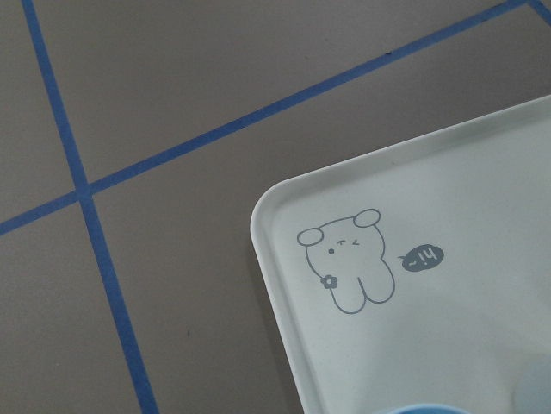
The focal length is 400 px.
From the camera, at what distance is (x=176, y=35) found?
0.353 m

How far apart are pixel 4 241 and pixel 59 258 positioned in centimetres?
4.8

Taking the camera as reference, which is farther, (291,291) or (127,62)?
(127,62)

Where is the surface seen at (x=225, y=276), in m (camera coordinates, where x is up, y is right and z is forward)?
(-0.046, -0.034, 0.275)

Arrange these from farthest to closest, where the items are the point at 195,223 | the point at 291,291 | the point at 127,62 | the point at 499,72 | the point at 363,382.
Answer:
the point at 127,62, the point at 499,72, the point at 195,223, the point at 291,291, the point at 363,382

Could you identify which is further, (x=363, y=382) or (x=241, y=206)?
(x=241, y=206)

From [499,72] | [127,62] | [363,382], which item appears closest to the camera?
[363,382]

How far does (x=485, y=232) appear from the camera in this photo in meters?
0.269

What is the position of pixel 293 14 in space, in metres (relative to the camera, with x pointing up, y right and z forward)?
(0.171, 0.015, 0.352)

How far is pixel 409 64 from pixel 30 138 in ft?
1.032

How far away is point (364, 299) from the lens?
260mm

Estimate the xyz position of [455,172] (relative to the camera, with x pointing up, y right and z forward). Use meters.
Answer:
(0.026, 0.128, 0.286)

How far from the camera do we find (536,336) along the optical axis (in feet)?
0.800

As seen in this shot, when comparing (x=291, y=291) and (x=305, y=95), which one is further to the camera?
(x=305, y=95)

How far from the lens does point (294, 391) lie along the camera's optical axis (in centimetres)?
24.6

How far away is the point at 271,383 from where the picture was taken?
0.248 meters

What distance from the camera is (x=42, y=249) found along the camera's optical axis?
0.957 ft

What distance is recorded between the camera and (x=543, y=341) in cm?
24.3

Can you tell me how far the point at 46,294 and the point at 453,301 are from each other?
0.274 metres

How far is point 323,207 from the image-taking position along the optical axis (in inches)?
11.20

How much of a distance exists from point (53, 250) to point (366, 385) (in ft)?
0.768

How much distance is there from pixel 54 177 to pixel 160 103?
3.98 inches

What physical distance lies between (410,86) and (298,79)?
8.9cm
